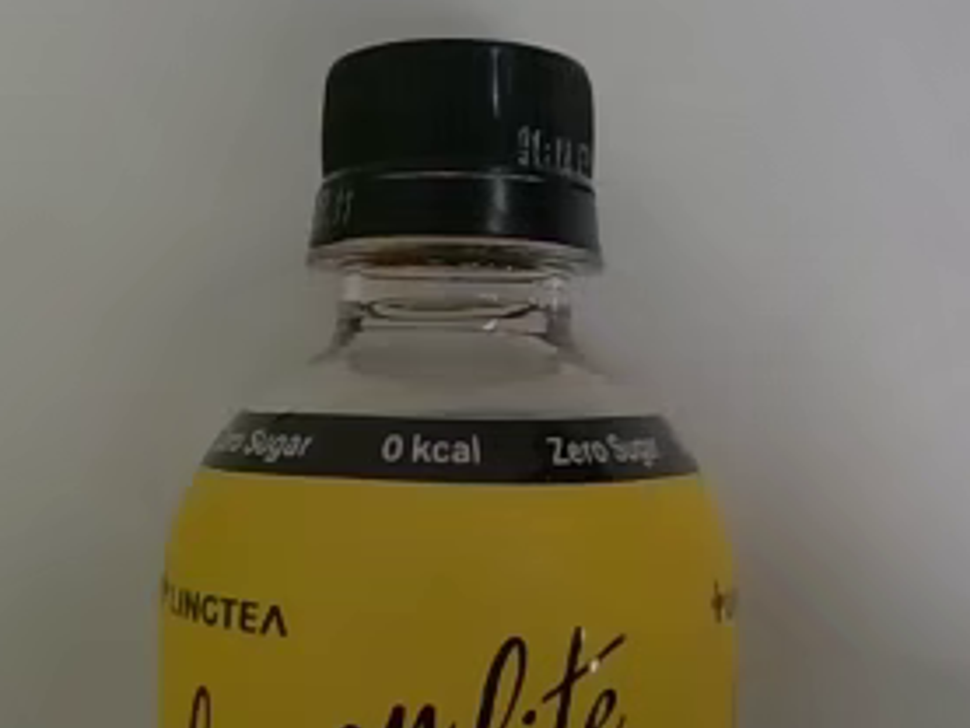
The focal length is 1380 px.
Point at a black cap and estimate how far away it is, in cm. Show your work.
Position in the image: (393, 138)
Edge pixels: (323, 140), (589, 150)
Span in the image = sqrt((589 - 323)**2 + (150 - 140)**2) = 266 px
Real span ~ 2.8 cm
Depth = focal length * real span / span in the image = 1380 * 2.8 / 266 = 14.5 cm
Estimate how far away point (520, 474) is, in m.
0.128
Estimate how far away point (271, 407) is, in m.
0.140
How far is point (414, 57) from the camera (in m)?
0.141
